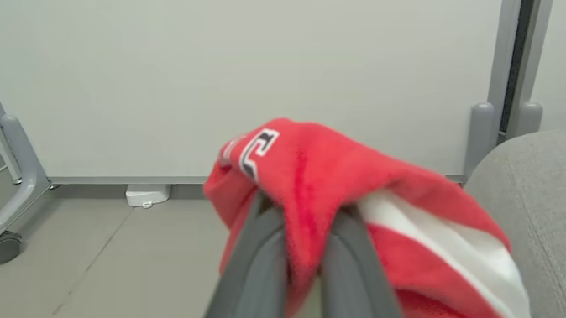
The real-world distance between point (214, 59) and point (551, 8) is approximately 21.7 inches.
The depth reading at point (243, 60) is 28.2 inches.
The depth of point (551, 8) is 23.0 inches.
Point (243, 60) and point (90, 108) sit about 13.4 inches from each other.
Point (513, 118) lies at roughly 27.7 inches from the camera.
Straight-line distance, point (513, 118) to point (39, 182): 39.0 inches.
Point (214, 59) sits 28.5 inches from the camera.
